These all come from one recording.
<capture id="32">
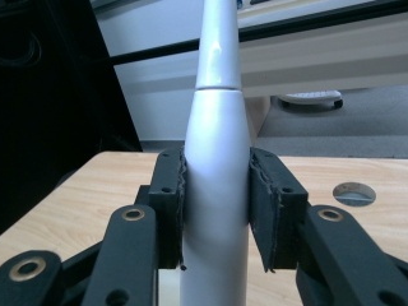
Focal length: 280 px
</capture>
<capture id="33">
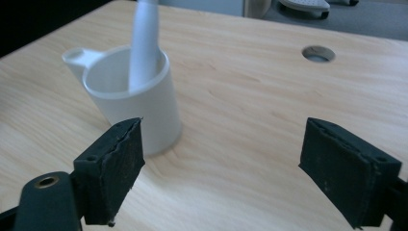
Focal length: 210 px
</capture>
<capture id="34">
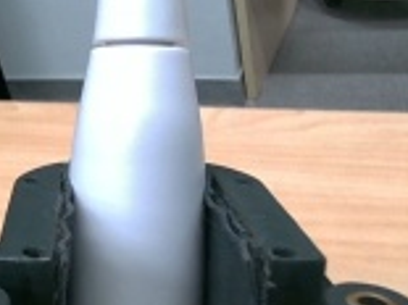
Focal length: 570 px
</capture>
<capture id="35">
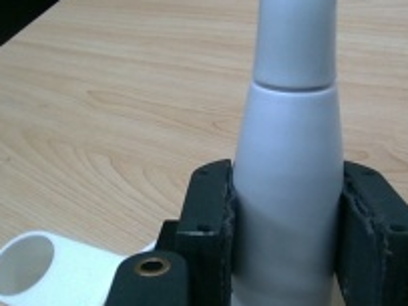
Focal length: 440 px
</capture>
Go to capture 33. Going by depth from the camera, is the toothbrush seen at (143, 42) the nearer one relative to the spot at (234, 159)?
Yes.
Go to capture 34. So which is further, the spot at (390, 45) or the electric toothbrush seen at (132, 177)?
The spot at (390, 45).
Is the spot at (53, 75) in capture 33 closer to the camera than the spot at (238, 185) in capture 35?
No.
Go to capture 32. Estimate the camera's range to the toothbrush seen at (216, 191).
Approximately 0.09 metres.
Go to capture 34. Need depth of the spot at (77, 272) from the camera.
Approximately 0.09 metres.
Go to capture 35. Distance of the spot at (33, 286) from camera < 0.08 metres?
No.
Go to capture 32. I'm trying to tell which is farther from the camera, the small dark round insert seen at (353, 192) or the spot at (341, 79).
The spot at (341, 79).
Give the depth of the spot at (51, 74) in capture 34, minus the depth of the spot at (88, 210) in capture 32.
1.10 metres.
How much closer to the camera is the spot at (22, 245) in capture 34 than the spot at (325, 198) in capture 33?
0.12 metres.
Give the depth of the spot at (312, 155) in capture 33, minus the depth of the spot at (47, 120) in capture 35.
-0.26 metres.
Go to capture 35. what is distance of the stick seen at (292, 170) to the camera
Approximately 0.08 metres.
